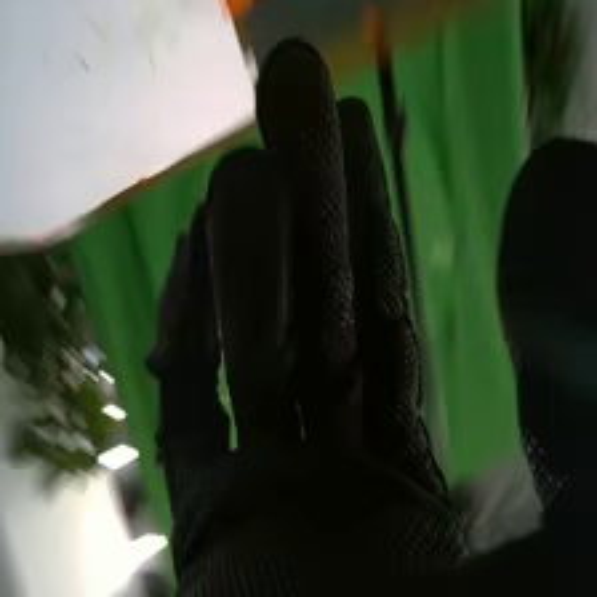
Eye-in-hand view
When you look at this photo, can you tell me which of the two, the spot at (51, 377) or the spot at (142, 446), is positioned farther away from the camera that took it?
Probably the spot at (51, 377).
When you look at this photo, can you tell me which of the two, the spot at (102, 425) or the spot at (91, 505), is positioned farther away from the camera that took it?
Probably the spot at (91, 505).
